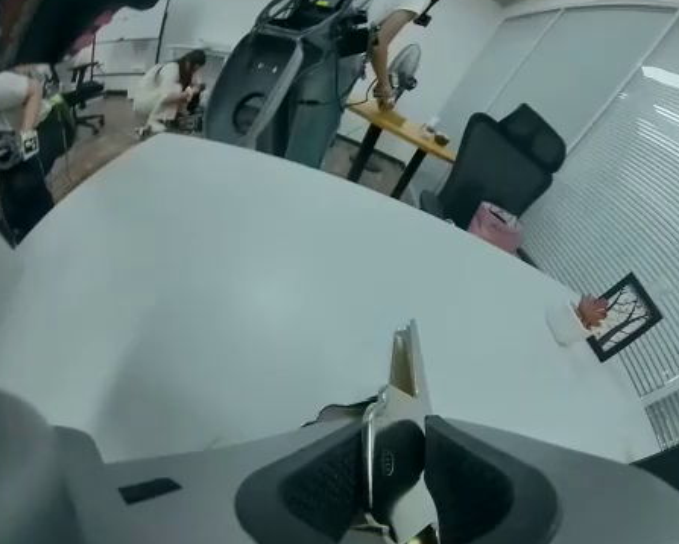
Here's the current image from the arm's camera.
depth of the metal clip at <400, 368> Roughly 125 mm.
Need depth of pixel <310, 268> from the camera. Roughly 176 mm from the viewpoint.
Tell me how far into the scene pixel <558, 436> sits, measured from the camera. I'd say 113 mm.
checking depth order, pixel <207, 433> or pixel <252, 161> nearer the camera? The nearer one is pixel <207, 433>.
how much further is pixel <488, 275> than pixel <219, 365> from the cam Pixel <488, 275> is 161 mm farther back.
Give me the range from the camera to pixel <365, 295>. Roughly 173 mm.
